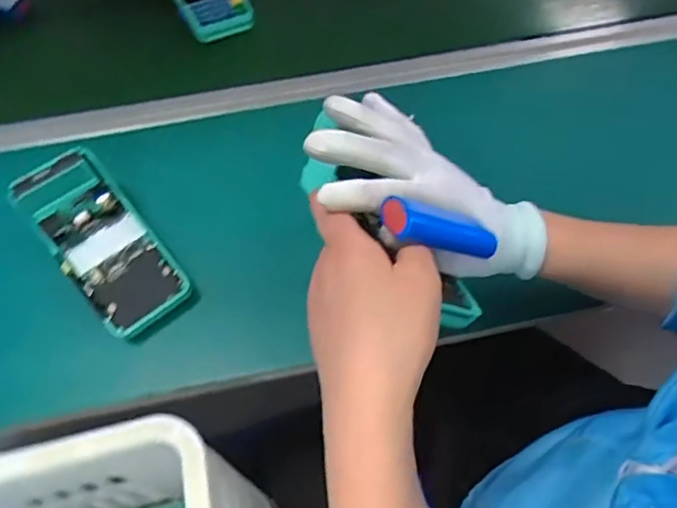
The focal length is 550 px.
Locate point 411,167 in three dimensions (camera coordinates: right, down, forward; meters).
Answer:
(0.047, -0.055, 0.351)

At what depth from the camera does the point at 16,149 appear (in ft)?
2.003

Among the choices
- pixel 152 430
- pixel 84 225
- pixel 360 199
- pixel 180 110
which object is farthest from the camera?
pixel 180 110

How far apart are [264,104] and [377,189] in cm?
33.6

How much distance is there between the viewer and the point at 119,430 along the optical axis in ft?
1.225

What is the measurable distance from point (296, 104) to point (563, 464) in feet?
1.435

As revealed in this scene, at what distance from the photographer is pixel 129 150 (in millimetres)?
607

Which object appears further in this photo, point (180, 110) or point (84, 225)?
point (180, 110)

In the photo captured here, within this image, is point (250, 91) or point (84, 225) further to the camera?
point (250, 91)

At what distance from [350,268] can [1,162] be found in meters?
0.493

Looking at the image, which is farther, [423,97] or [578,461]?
[423,97]

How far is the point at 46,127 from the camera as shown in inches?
24.21

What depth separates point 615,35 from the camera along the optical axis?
25.33 inches

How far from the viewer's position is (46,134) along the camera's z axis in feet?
2.010

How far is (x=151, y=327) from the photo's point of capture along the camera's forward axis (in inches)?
19.12

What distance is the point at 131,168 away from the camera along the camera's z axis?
60.1cm

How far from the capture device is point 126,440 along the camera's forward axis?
36.9 cm

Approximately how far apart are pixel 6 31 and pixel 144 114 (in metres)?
0.271

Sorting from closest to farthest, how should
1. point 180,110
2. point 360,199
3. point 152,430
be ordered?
point 360,199, point 152,430, point 180,110

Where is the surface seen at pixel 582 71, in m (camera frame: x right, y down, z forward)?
(0.291, -0.218, 0.643)

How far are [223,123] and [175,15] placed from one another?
18.5 centimetres

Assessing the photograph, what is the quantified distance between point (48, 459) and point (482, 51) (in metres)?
0.578

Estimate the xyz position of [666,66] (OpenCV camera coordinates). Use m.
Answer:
(0.408, -0.233, 0.662)
